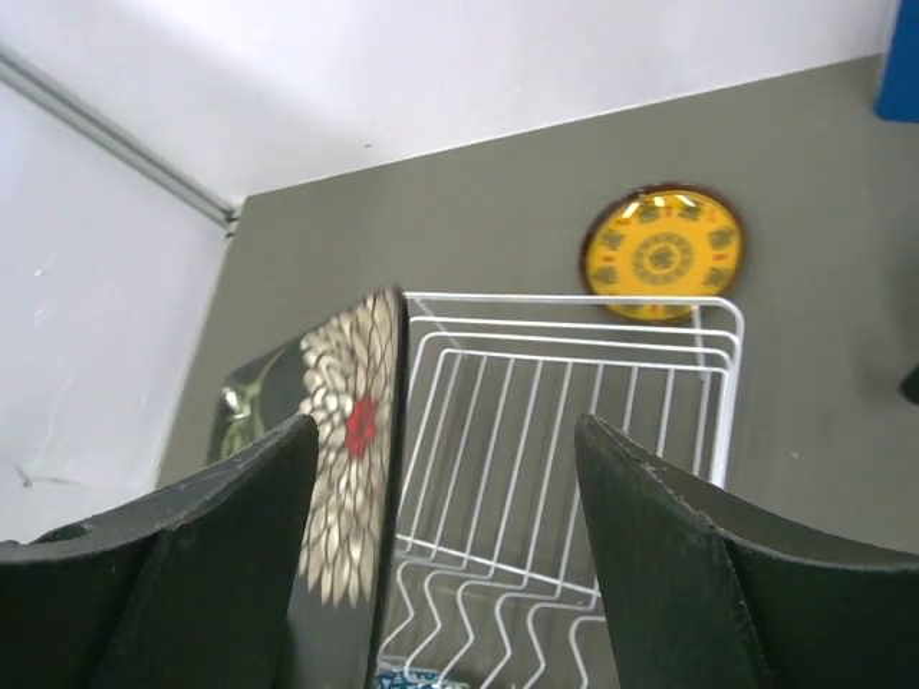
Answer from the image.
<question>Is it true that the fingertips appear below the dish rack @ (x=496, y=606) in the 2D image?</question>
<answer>no</answer>
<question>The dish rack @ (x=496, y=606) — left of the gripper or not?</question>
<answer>no</answer>
